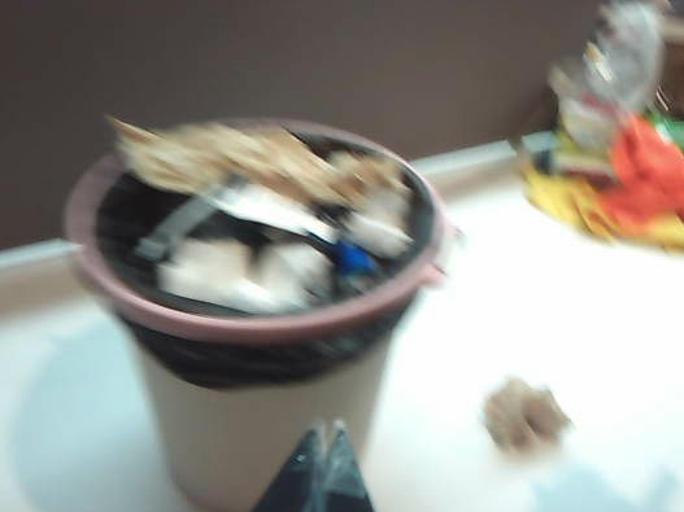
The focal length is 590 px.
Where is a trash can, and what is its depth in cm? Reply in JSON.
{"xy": [256, 293], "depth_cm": 38.5}
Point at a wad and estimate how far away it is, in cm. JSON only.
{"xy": [526, 414], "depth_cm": 57.4}
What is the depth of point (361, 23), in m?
0.766
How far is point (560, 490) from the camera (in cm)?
53.4
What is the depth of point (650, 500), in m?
0.534
